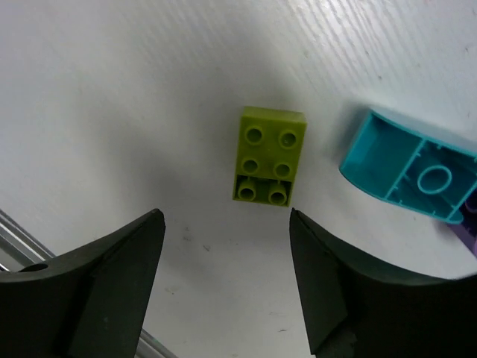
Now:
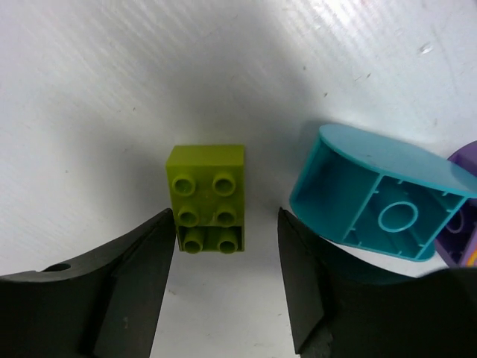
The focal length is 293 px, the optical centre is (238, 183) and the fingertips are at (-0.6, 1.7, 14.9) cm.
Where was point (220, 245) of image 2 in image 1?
[271, 196]
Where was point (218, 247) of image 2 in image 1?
[268, 198]
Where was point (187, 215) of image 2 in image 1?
[249, 164]
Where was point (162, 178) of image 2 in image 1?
[225, 134]
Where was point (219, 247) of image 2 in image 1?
[270, 197]
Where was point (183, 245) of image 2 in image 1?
[238, 192]
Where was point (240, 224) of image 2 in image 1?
[291, 179]
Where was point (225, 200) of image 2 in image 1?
[286, 154]
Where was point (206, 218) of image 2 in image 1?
[266, 168]
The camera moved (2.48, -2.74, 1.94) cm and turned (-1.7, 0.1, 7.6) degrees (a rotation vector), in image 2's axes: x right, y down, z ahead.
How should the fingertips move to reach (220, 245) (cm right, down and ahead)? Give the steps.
In image 1: (271, 196)
Lens distortion: small
With the camera's turn undone = (271, 196) rotated by (1.7, -0.1, -7.6) degrees = (271, 183)
Disparity in y = 183 - 245 = -62 px
Pixels from centre = 183 - 183 = 0 px
Depth = (focal length · move down - pixels from centre · move ahead) / disparity = (293 · (-2.74) - 0 · 1.94) / (-62) = (-802.82 - 0) / (-62) = -802.82 / (-62) = 12.9 cm
Right of the camera = (x - centre x) · depth / focal length = (220 - 238) · 12.9 / 293 = -0.8 cm
Down from the camera = (y - centre y) · depth / focal length = (245 - 183) · 12.9 / 293 = 2.7 cm
Offset = (right, down, depth) - fingertips = (-0.8, 2.7, 12.9) - (-0.6, 1.7, 14.9) = (-0.2, 1.0, -2.0) cm
Between the fingers? yes
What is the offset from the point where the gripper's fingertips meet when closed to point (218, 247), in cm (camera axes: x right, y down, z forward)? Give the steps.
In image 1: (268, 198)
Lens distortion: small
With the camera's turn undone = (268, 198) rotated by (1.7, -0.1, -7.6) degrees = (269, 185)
Disparity in y = 185 - 247 = -62 px
Pixels from centre = 185 - 183 = 2 px
Depth = (focal length · move down - pixels from centre · move ahead) / disparity = (293 · (-2.74) - 2 · 1.94) / (-62) = (-802.82 - 3.88) / (-62) = -806.7 / (-62) = 13.0 cm
Right of the camera = (x - centre x) · depth / focal length = (218 - 238) · 13.0 / 293 = -0.9 cm
Down from the camera = (y - centre y) · depth / focal length = (247 - 183) · 13.0 / 293 = 2.8 cm
Offset = (right, down, depth) - fingertips = (-0.9, 2.8, 13.0) - (-0.6, 1.7, 14.9) = (-0.3, 1.1, -1.9) cm
Between the fingers? yes
